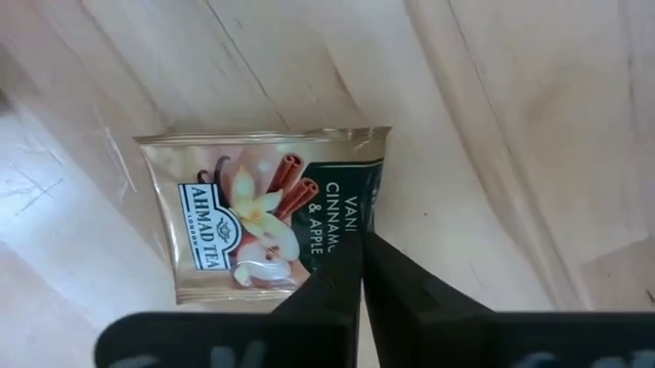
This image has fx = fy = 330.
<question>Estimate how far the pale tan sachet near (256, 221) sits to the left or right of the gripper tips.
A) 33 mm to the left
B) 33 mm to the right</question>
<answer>A</answer>
